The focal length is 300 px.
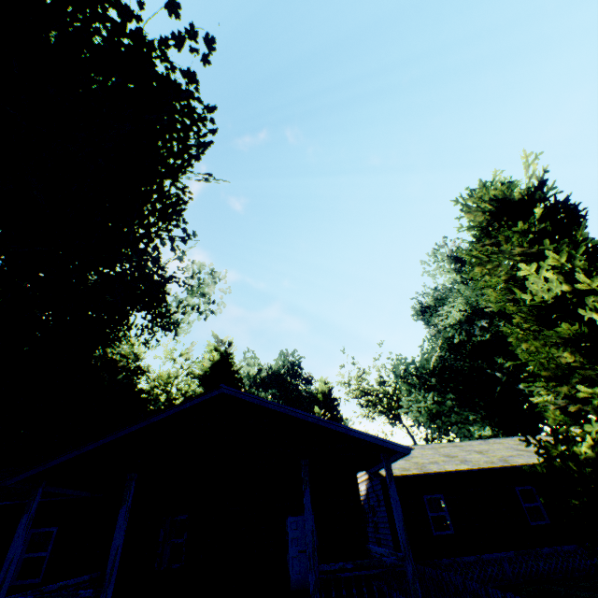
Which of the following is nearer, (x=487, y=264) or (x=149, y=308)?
(x=487, y=264)

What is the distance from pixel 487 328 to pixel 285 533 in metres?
25.8

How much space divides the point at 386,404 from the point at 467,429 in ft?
64.8

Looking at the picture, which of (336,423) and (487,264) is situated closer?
(336,423)

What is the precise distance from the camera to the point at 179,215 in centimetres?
1809

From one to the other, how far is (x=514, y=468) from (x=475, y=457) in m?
1.86

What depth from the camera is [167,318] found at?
26297mm

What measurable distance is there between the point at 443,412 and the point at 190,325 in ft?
107

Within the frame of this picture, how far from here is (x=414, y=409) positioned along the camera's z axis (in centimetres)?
3722

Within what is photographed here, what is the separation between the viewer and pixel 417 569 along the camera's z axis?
38.2ft

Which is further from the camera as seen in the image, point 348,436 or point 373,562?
point 348,436

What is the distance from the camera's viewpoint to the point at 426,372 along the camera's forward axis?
105ft

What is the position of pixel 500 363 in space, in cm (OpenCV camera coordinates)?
(2066, 666, 3067)

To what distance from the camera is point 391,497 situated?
8531mm

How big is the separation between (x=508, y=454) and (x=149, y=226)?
24.0 metres

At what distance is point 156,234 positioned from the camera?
17.2 metres

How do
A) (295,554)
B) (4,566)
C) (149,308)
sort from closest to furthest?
(4,566)
(295,554)
(149,308)

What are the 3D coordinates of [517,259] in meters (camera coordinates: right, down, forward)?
(6.98, -1.27, 9.57)

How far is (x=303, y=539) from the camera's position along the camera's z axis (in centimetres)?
1179

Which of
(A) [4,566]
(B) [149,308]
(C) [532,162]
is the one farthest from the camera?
(B) [149,308]

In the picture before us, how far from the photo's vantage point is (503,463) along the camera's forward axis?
50.5 ft

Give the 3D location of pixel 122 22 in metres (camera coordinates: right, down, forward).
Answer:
(-7.66, -12.01, 13.01)

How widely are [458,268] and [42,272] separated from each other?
1411 inches
